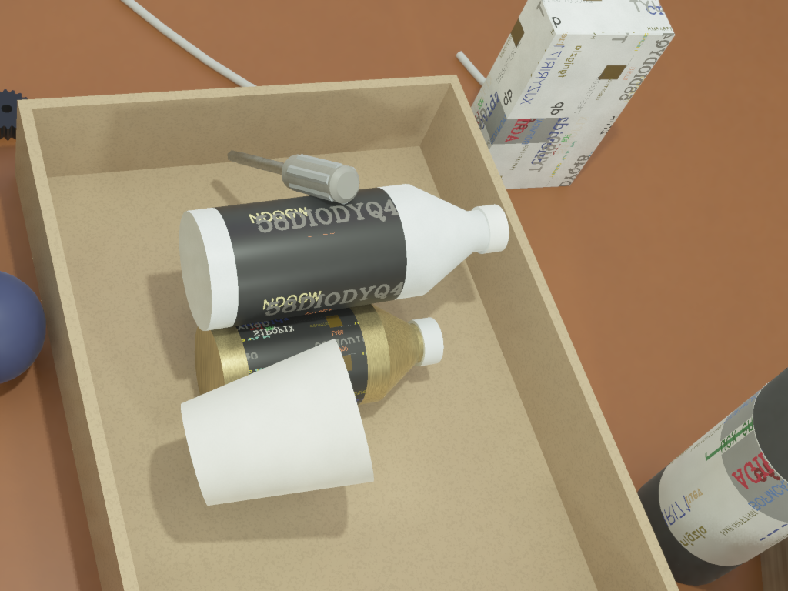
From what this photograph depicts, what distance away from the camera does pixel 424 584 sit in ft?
2.262

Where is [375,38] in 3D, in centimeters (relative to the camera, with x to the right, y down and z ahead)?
(-1.5, -20.5, 91.9)

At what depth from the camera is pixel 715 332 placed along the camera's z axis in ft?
2.831

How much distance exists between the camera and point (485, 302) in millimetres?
806

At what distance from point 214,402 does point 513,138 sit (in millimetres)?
319

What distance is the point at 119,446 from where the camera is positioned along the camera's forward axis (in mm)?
678

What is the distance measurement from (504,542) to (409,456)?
0.080 metres

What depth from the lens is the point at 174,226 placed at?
0.769 metres

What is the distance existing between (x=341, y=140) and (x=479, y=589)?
331 mm

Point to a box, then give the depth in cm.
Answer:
(565, 84), 77.6 cm

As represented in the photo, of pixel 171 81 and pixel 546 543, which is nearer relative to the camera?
pixel 546 543

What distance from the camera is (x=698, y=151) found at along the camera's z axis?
0.961 metres

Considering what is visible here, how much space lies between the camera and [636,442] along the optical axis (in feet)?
2.594

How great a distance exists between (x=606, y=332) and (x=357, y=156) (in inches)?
8.73

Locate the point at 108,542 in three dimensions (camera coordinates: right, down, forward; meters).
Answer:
(-0.146, 0.126, 0.590)

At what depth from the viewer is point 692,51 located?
1.027 meters

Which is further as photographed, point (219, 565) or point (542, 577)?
point (542, 577)

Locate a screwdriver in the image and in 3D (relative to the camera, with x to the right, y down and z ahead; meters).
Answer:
(308, 175), at (-0.050, -0.070, 0.670)
